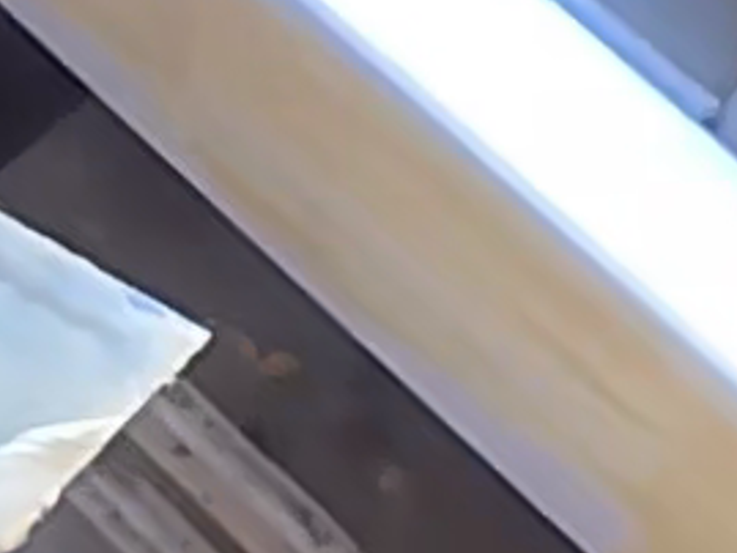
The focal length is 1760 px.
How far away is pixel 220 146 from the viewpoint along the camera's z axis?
44.9 cm

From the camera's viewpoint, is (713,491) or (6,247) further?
(713,491)

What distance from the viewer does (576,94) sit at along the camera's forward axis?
1.216ft

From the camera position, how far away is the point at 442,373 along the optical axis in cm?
44.4

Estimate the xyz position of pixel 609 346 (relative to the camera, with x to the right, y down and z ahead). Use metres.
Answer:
(0.050, 0.015, 0.373)

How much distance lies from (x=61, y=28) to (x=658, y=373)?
0.193 m

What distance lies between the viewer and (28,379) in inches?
12.92

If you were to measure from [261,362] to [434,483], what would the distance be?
0.220m

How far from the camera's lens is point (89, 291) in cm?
33.0

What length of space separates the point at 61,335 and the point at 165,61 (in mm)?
131

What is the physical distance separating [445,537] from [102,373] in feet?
4.485

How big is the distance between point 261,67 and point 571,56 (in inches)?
2.83

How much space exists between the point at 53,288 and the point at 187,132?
12.9 centimetres

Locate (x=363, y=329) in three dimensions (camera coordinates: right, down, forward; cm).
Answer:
(-0.1, 1.4, 45.2)

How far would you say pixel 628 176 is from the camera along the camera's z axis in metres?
0.364

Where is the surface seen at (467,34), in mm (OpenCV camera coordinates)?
(20, -50, 373)

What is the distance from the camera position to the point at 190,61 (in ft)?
1.419

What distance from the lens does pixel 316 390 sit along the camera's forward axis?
5.710ft

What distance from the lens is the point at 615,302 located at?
0.362 m
